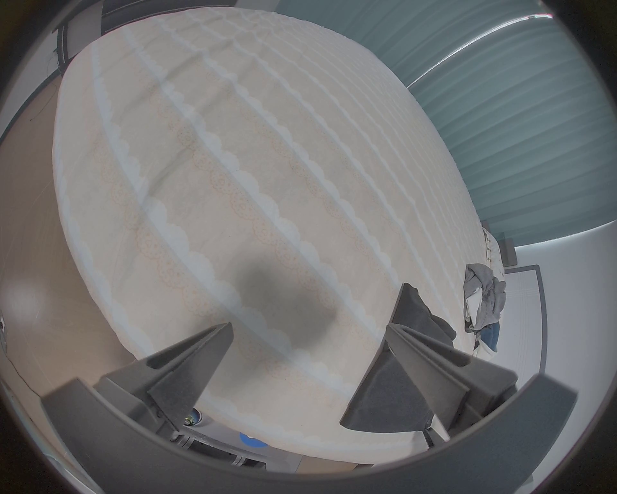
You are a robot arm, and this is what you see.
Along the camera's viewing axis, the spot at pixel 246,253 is 130 millimeters out.
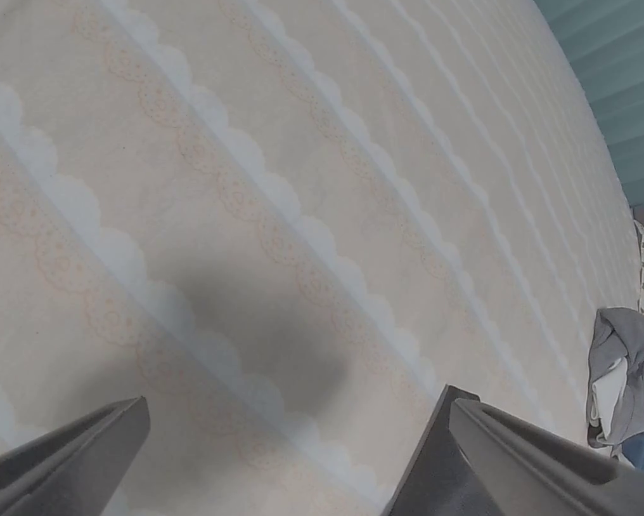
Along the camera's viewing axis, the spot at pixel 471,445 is 81 millimeters out.
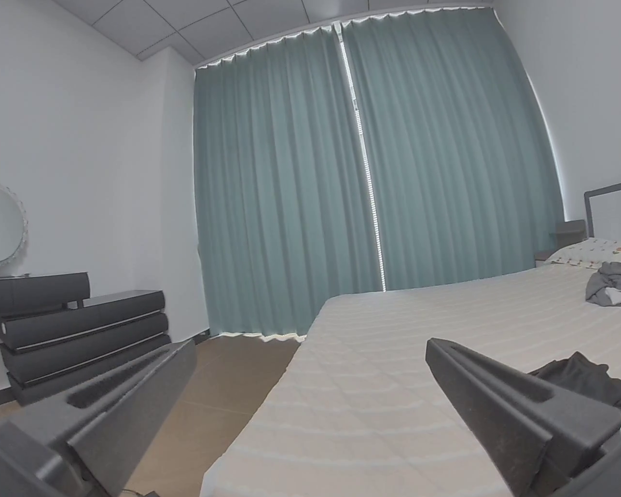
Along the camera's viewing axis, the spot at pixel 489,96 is 1619 millimeters out.
